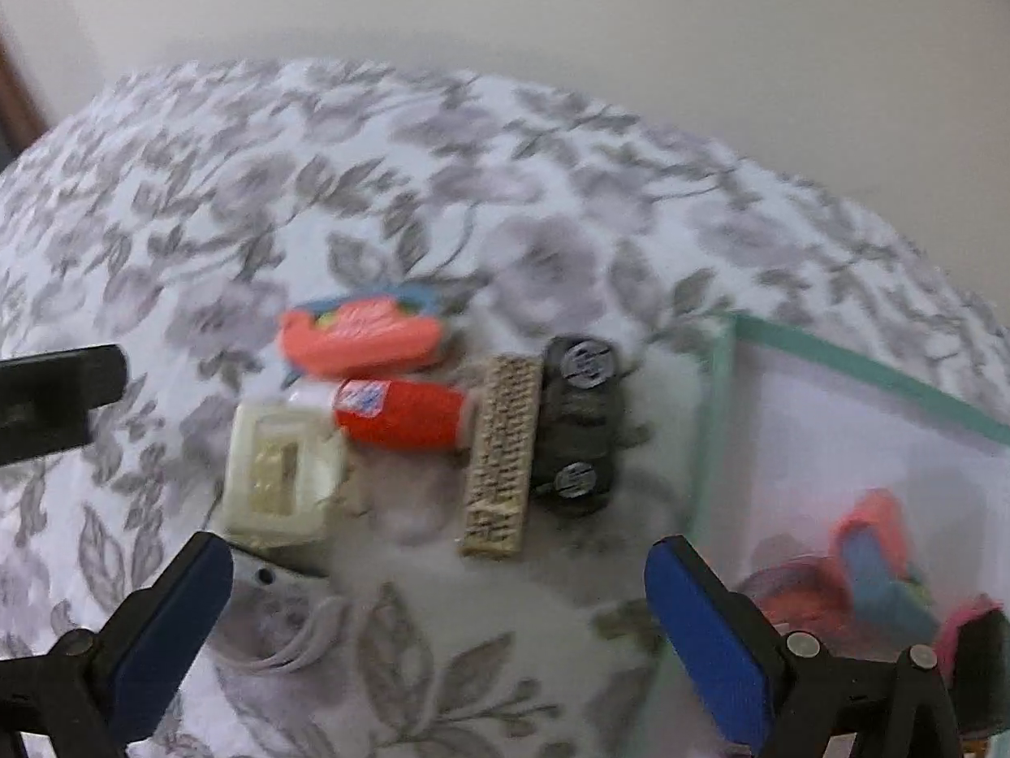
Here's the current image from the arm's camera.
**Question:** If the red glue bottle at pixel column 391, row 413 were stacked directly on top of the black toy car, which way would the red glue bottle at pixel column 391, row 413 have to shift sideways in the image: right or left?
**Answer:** Right.

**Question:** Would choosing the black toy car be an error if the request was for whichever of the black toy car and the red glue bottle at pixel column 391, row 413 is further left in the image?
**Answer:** Yes.

